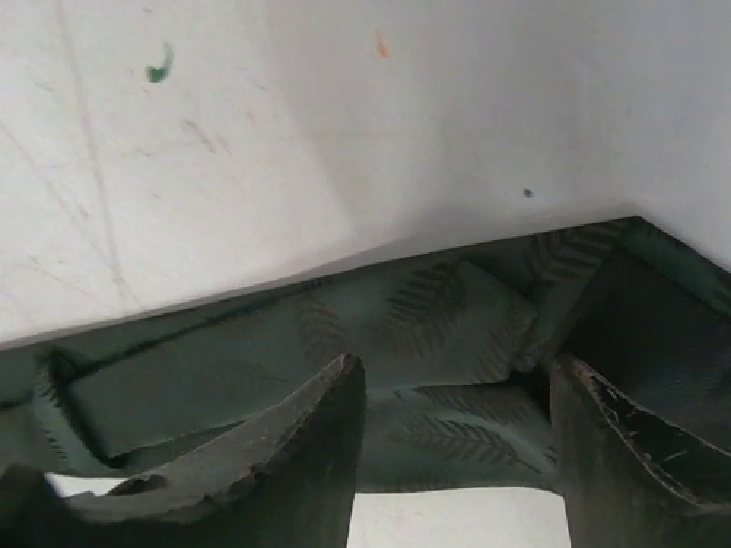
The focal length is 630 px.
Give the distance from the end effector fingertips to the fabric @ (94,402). The fingertips are 166 mm from the fabric @ (94,402).
